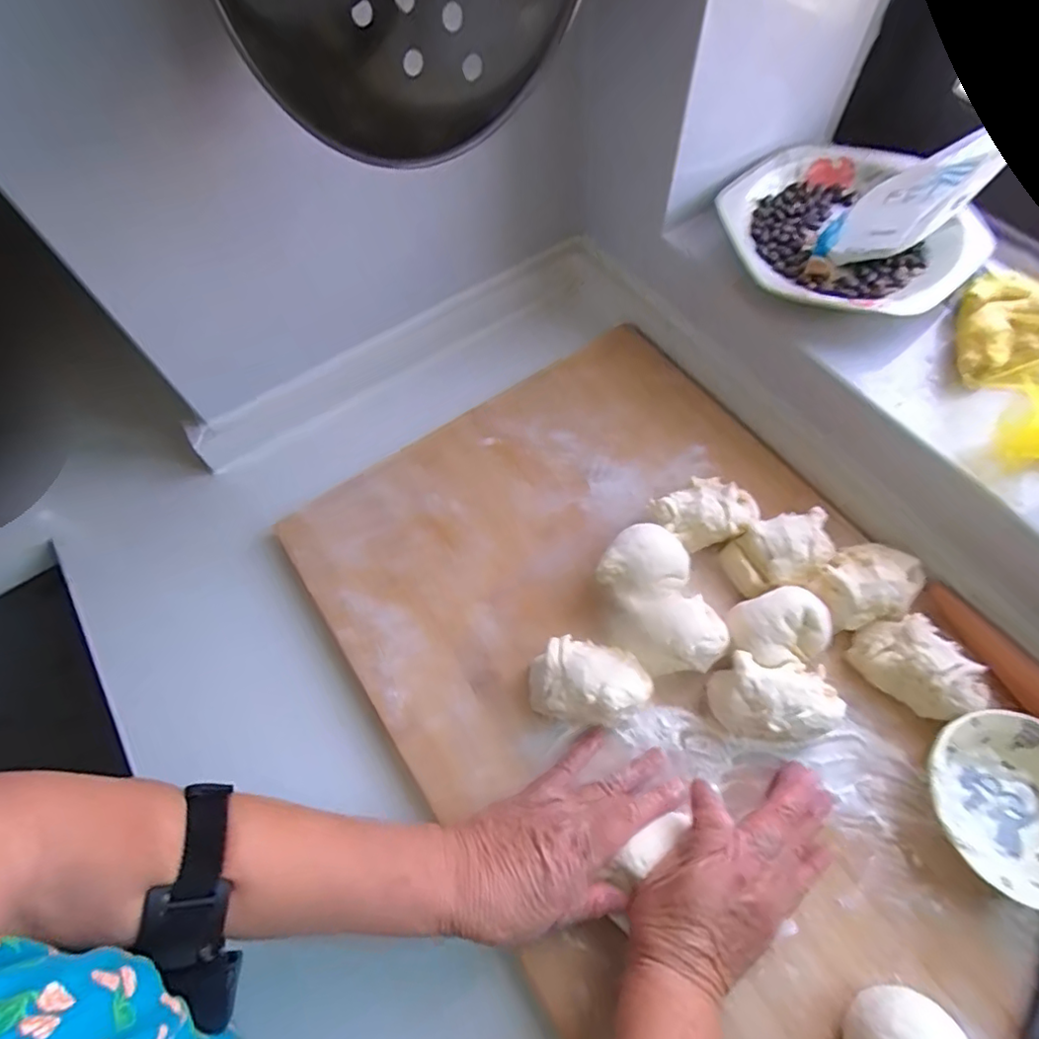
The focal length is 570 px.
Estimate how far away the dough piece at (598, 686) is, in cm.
40.6
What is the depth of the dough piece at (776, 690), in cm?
39.6
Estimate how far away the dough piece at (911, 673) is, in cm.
40.2
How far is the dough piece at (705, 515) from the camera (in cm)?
46.2
